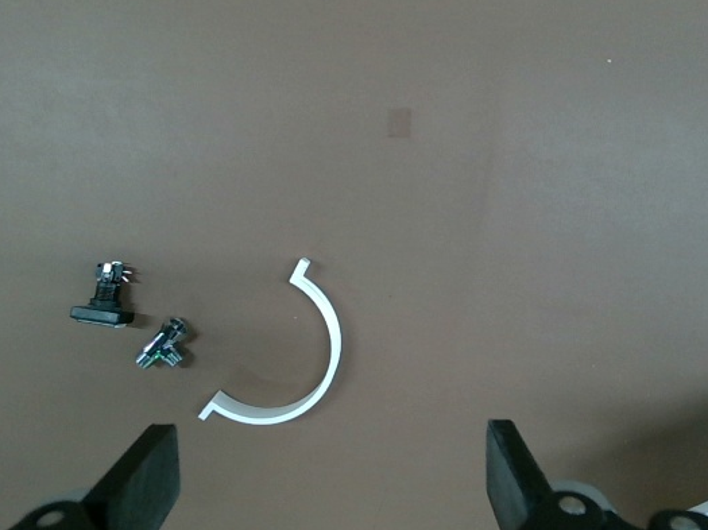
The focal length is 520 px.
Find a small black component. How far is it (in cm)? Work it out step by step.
Location: (104, 310)
Edge pixels: (102, 263), (102, 324)
Apparent size = 324 − 263 = 61 px
Physical size ≈ 6.1 cm
Distance from the camera = focal length × physical size / apparent size = 520 × 6.1 / 61 = 52.0 cm
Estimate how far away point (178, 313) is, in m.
0.540
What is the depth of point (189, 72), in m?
0.524
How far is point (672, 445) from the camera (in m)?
0.529
